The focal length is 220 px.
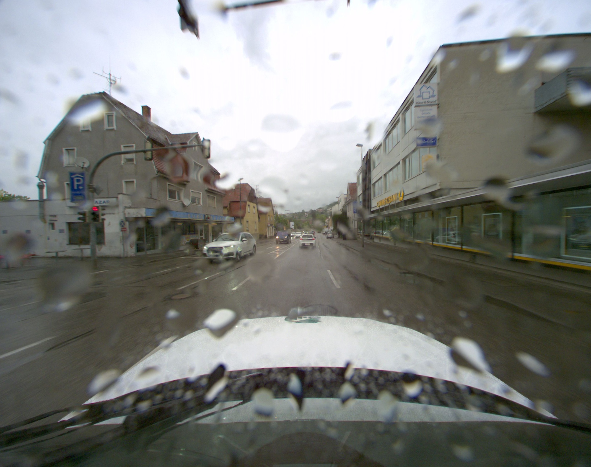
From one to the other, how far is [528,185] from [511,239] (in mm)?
3718

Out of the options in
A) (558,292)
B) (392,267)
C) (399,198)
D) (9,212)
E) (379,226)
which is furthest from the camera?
(379,226)

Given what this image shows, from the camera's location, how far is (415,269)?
8.75 meters

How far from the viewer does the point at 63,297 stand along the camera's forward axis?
605 inches

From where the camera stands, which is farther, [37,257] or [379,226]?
[379,226]

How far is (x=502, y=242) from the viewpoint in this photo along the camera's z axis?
25.5ft

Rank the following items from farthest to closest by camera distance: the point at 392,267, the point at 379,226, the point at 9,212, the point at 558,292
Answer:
the point at 379,226 → the point at 9,212 → the point at 392,267 → the point at 558,292

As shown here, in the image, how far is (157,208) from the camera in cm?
1804

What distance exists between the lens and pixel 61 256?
15650mm

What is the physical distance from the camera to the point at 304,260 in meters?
13.2

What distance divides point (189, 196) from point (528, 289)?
80.5 ft

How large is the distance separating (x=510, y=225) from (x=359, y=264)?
601 cm

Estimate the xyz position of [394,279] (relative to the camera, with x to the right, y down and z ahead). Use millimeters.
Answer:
(3161, 1549, 7387)

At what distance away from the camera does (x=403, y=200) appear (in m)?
14.6

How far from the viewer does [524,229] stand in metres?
7.01

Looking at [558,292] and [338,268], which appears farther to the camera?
[338,268]

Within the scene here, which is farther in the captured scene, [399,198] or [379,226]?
[379,226]

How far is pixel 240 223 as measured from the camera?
38.0 metres

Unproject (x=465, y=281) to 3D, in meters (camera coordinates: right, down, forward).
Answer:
(4.87, 1.43, 6.52)

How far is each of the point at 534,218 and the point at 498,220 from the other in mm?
1155

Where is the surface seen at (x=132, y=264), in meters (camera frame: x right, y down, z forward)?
(-9.48, 1.79, 12.57)

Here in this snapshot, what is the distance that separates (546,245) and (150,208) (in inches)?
867

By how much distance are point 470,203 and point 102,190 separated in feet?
56.2
